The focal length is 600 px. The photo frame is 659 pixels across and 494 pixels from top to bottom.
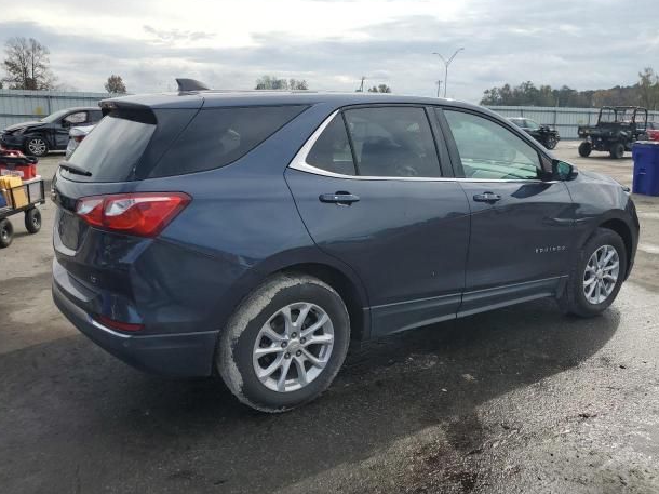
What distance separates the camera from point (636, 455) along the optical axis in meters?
2.94

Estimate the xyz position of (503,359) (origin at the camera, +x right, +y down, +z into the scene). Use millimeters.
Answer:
(1202, 774, 4122)

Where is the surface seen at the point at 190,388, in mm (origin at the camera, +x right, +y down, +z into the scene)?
(-839, 855, 3635)

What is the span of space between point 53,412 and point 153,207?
1.39 meters

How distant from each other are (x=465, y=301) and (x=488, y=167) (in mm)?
968

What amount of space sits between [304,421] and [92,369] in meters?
1.52

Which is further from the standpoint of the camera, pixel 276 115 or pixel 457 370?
pixel 457 370

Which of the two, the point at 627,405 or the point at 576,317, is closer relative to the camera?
the point at 627,405

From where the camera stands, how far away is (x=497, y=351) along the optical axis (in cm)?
426

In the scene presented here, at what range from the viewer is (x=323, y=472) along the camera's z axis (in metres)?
2.79

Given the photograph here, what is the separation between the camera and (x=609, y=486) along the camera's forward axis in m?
2.68

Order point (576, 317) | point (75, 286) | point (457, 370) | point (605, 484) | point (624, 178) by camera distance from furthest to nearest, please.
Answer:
1. point (624, 178)
2. point (576, 317)
3. point (457, 370)
4. point (75, 286)
5. point (605, 484)

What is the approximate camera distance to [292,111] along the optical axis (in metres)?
3.34

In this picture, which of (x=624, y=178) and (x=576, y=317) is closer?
(x=576, y=317)

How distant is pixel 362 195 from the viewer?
3376mm

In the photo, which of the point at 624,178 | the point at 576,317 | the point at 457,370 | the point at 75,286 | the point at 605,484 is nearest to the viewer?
the point at 605,484

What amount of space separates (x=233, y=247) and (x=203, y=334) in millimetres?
460

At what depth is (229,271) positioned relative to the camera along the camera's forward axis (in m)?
2.95

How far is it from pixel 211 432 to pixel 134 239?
1.10 meters

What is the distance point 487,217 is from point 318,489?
2.10m

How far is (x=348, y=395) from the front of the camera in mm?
3562

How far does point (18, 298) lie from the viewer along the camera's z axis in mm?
5218

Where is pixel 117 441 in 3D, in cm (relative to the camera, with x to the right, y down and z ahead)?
(-107, 98, 303)
